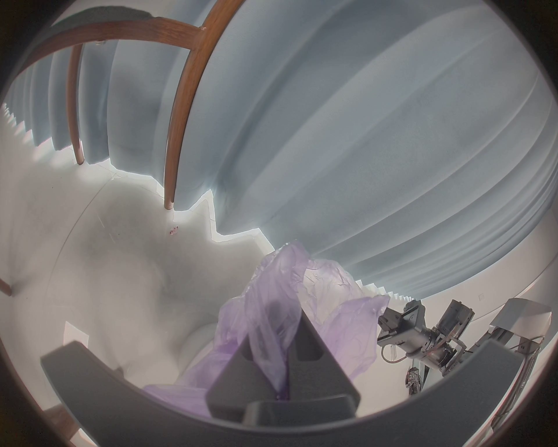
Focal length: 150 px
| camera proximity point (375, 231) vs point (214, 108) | point (214, 108) |
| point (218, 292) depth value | 345 millimetres |
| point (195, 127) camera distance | 178 millimetres |
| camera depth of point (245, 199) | 289 millimetres |
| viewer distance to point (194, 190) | 332 millimetres |
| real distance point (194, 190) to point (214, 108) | 215 millimetres |
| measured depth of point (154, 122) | 219 millimetres |
